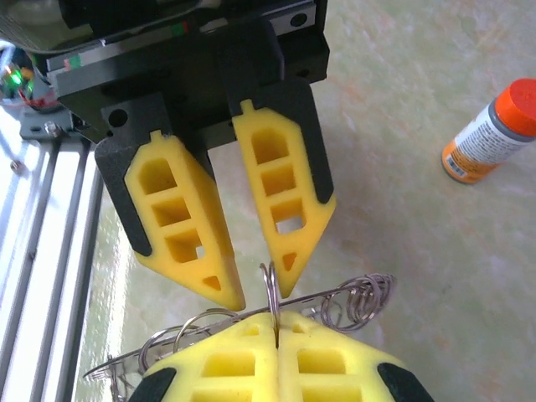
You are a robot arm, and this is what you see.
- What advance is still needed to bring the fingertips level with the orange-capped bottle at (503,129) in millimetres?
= 222
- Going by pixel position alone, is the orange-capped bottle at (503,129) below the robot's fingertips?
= no
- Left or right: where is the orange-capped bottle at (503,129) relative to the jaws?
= right
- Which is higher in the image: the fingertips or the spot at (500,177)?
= the spot at (500,177)
